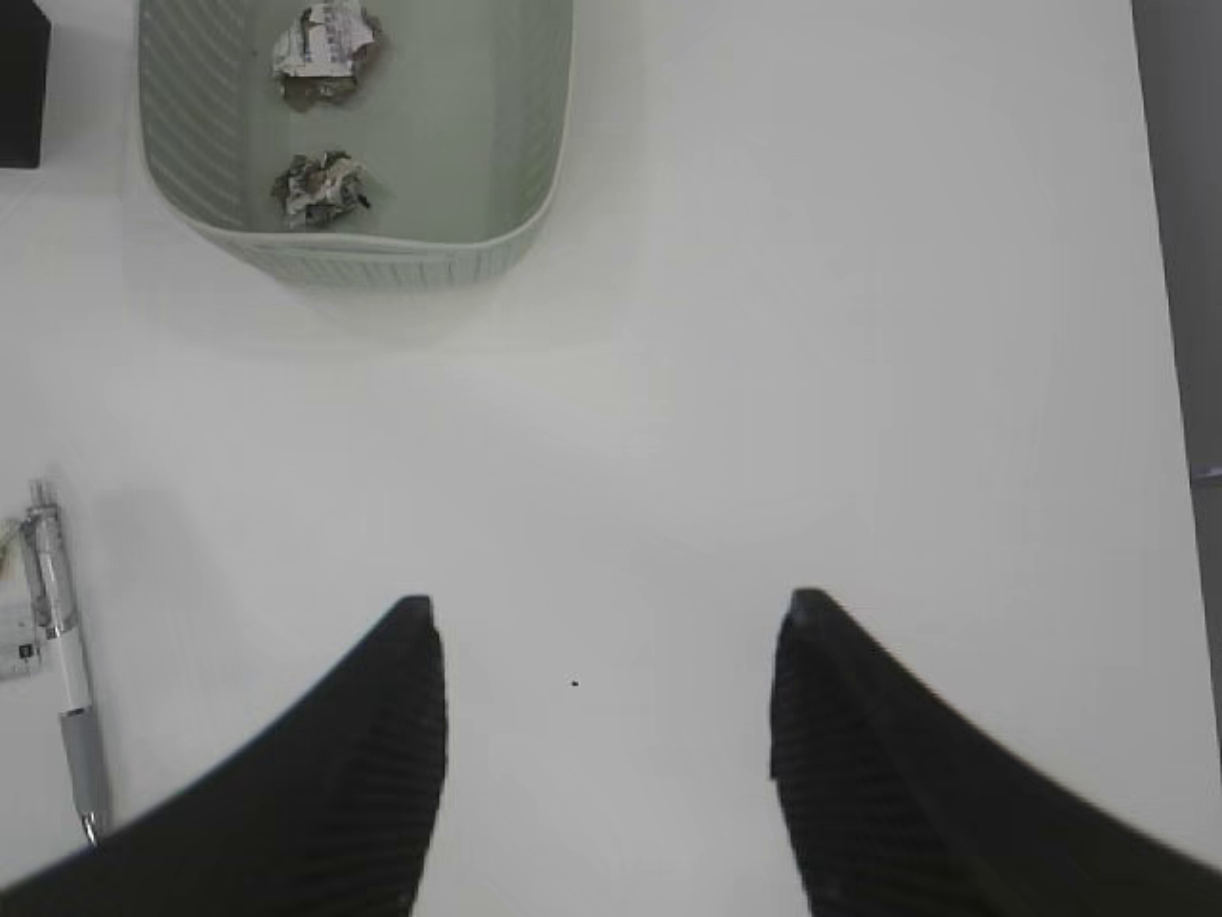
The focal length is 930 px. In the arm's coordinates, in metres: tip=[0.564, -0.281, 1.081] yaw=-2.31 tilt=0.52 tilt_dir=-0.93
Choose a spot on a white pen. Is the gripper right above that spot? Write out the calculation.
White pen: pixel (58, 633)
Spot straight below the gripper: (521, 535)
Error right in the picture ≈ -0.186 m
Error up in the picture ≈ -0.036 m
Picture right, in the arm's axes = (cos(yaw), sin(yaw)) = (cos(-2.31), sin(-2.31)) = (-0.674, -0.739)
Picture up, in the arm's axes = (-sin(yaw), cos(yaw)) = (0.739, -0.674)
Move = error right · picture right + error up · picture up = -0.186 · (-0.674, -0.739) + (-0.036) · (0.739, -0.674) = (0.099, 0.162) m
Goal = tip + move = (0.564, -0.281) + (0.099, 0.162) = (0.663, -0.119) m
Distance to move = √(0.099² + 0.162²) = 0.190 m
Lined up (within 0.02 m)? 0.190 ≥ 0.02, so no
